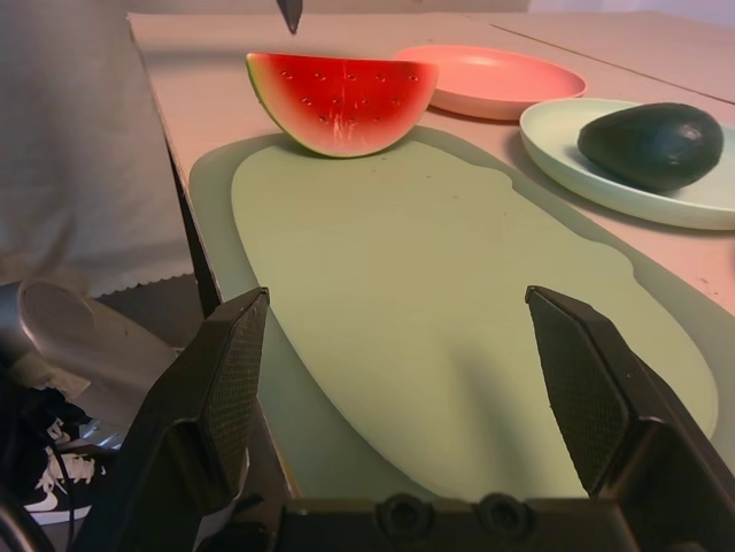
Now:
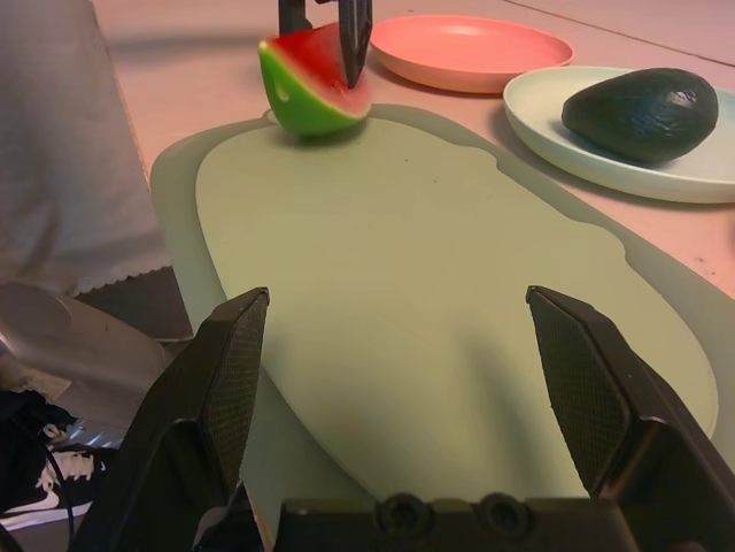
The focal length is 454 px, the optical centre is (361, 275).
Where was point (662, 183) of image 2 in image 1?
[669, 208]
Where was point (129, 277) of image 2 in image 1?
[139, 285]
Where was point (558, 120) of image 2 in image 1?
[573, 146]
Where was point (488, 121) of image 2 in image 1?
[505, 145]
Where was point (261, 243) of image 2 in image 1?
[293, 247]
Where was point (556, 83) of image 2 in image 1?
[571, 112]
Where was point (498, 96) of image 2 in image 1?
[515, 122]
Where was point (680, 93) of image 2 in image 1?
[686, 126]
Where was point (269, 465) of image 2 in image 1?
[306, 443]
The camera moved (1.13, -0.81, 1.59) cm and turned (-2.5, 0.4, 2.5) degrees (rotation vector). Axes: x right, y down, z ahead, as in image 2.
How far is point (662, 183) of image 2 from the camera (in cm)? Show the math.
Same point in image 1: (669, 208)
Lens distortion: small
With the camera's turn undone = (669, 208) rotated by (2.5, -0.4, -2.5) degrees = (663, 175)
Shift in y = 175 - 183 = -8 px, too small to triangulate
Depth ≈ 24.9 cm
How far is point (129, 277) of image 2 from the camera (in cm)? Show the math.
Same point in image 1: (139, 285)
Lens distortion: small
With the camera's turn undone = (139, 285) rotated by (2.5, -0.4, -2.5) degrees = (135, 275)
Shift in x = 135 - 129 = 6 px, too small to triangulate
Depth ≈ 137.3 cm
